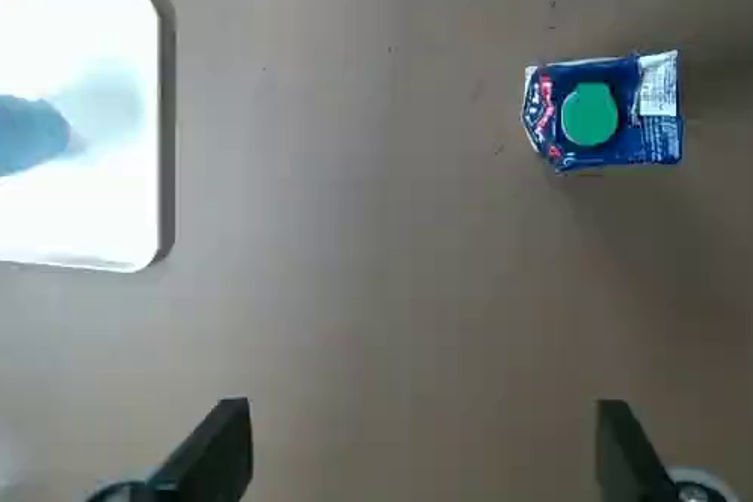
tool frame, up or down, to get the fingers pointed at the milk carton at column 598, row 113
up
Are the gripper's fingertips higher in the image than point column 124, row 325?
no
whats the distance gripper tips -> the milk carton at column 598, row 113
22.6 cm
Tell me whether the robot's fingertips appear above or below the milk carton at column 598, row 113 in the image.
below
